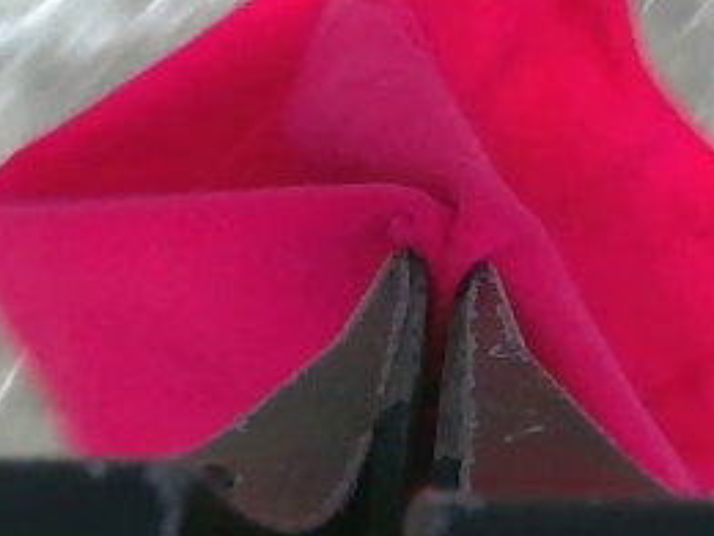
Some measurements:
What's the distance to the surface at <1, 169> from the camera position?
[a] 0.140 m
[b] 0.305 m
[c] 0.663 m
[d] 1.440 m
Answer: [b]
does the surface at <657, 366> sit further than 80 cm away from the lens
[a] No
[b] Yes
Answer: [a]
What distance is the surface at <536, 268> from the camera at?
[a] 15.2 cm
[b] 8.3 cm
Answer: [a]
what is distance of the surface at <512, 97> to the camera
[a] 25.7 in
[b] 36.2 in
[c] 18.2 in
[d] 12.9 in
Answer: [d]
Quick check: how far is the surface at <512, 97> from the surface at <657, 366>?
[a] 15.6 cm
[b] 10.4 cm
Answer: [b]
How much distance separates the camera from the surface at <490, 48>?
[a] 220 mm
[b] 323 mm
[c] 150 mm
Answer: [b]
